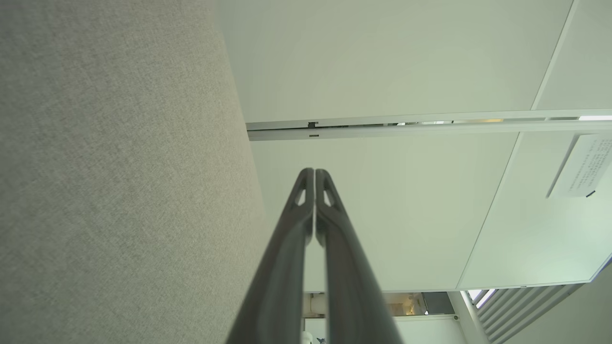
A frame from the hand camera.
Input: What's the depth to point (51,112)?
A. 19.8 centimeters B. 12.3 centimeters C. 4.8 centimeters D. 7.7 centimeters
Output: B
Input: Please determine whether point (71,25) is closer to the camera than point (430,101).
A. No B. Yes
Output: B
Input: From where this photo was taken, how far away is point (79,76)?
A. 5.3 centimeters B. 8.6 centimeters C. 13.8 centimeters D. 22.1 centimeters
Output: C
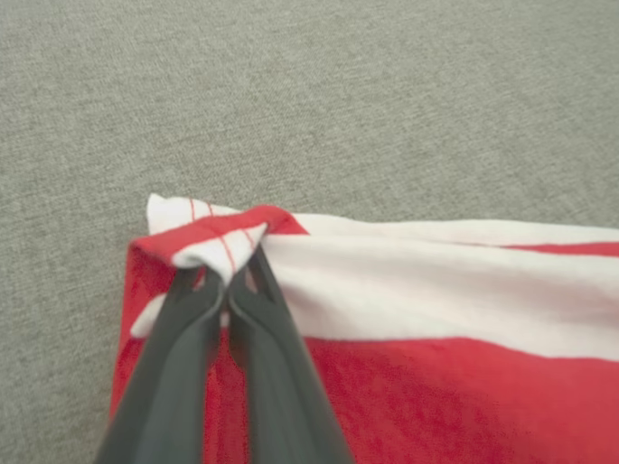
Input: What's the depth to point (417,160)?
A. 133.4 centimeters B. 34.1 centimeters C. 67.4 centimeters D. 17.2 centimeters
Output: D
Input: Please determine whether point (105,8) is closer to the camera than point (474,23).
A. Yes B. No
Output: A
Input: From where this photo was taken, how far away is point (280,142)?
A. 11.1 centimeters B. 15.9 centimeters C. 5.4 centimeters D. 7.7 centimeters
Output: B
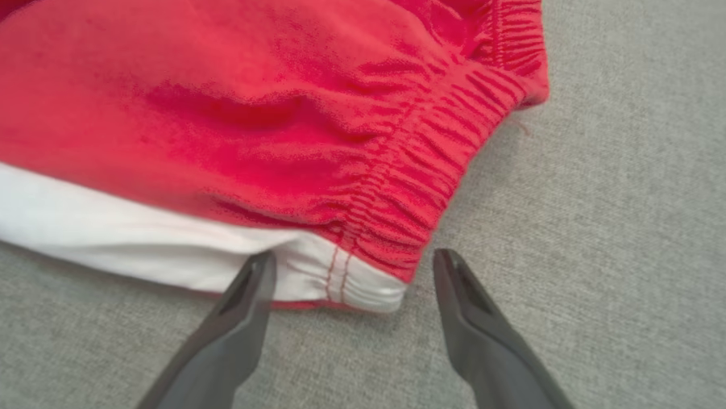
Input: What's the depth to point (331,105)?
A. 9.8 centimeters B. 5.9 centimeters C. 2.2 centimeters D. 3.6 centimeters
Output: A
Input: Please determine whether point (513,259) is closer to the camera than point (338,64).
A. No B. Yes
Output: A
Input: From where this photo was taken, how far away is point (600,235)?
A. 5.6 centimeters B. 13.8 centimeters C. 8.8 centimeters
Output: B
